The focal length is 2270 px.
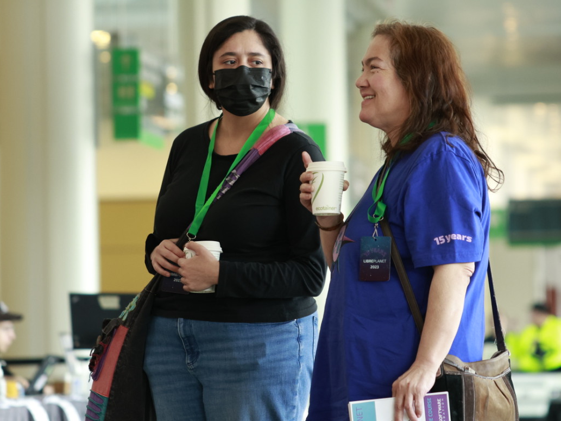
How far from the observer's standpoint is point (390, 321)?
4284 millimetres

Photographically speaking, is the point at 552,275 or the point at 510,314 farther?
the point at 552,275

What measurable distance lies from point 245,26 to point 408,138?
63 centimetres

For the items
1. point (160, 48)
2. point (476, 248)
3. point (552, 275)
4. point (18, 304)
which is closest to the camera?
point (476, 248)

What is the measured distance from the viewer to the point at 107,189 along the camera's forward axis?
3090 centimetres

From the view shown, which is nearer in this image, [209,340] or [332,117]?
[209,340]

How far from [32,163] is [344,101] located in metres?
6.53

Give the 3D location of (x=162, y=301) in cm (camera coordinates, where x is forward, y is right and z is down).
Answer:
(476, -25, 19)

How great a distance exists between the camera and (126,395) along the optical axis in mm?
4703

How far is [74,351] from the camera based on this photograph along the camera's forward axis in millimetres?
11670

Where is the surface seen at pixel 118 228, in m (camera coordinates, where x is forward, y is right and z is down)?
(31.23, -2.23, 0.25)

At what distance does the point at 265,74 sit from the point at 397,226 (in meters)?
0.65

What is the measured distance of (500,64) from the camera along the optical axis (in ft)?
101

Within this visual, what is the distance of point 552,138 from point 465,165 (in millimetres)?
33411

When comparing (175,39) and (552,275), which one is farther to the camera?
(552,275)

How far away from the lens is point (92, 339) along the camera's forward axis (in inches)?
369

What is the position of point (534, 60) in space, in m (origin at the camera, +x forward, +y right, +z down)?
(30.24, 3.38, -2.00)

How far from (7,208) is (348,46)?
1222 cm

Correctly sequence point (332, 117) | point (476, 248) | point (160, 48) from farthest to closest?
point (160, 48), point (332, 117), point (476, 248)

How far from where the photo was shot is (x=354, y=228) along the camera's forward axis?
4.45 meters

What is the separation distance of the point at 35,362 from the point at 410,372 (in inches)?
323

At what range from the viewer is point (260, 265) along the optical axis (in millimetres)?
4583

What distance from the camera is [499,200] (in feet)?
132
